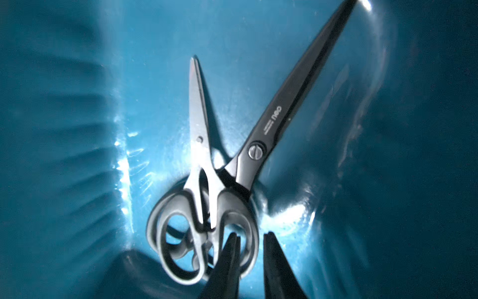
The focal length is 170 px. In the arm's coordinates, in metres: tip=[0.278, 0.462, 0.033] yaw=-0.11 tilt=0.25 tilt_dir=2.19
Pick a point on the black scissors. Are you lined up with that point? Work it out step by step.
Black scissors: pixel (213, 207)
Where the gripper would land: (242, 243)
Error right in the image: about -0.022 m
Error up in the image: about 0.009 m
Image right, in the arm's axes = (cos(yaw), sin(yaw)) = (cos(-0.11), sin(-0.11)) = (0.994, -0.110)
Image up, in the arm's axes = (-sin(yaw), cos(yaw)) = (0.110, 0.994)
Move = error right * image right + error up * image up = -0.022 * (0.994, -0.110) + 0.009 * (0.110, 0.994) = (-0.021, 0.011) m
Target = tip + move = (0.278, 0.462) + (-0.021, 0.011) = (0.257, 0.473) m
Distance to move = sqrt((-0.021)^2 + 0.011^2) = 0.024 m
Lined up (within 0.02 m)? 0.024 >= 0.02, so no
